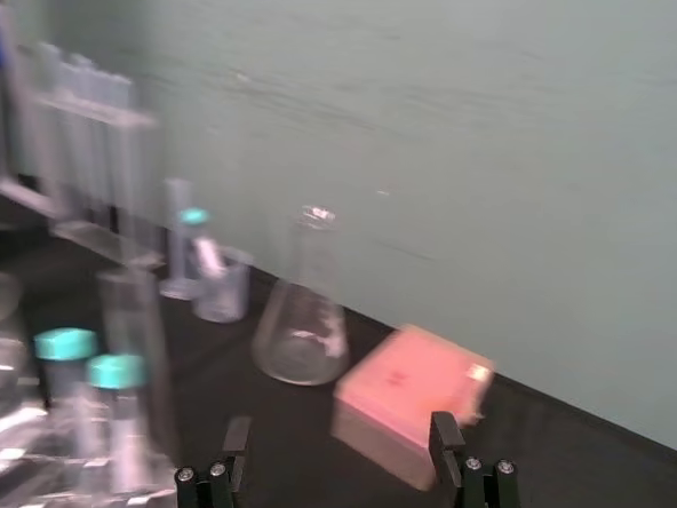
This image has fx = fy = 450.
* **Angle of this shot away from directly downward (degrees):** 64
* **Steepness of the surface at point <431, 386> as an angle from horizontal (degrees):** 6
